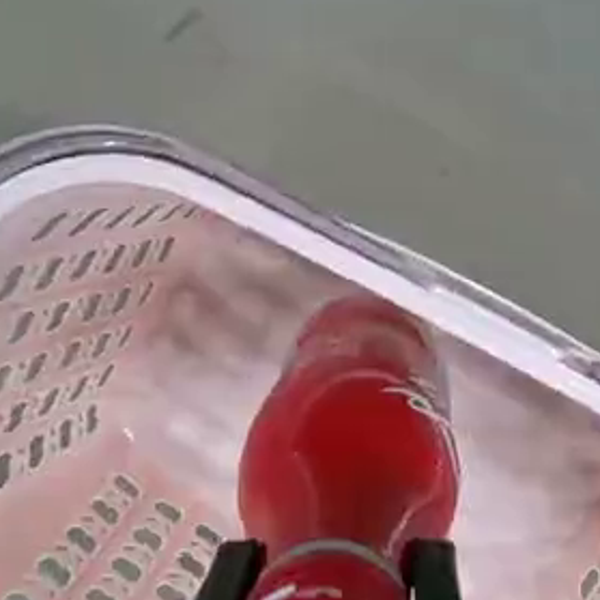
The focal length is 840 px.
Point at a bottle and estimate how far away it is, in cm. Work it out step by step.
Pixel: (349, 474)
Edge pixels: (246, 531), (444, 537)
Size in the image = sqrt((444 - 246)**2 + (537 - 531)**2) = 198 px
True size ~ 3.9 cm
Depth = focal length * true size / size in the image = 840 * 3.9 / 198 = 16.5 cm
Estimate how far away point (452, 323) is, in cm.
21.8
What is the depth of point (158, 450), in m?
0.419
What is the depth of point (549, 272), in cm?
38.0
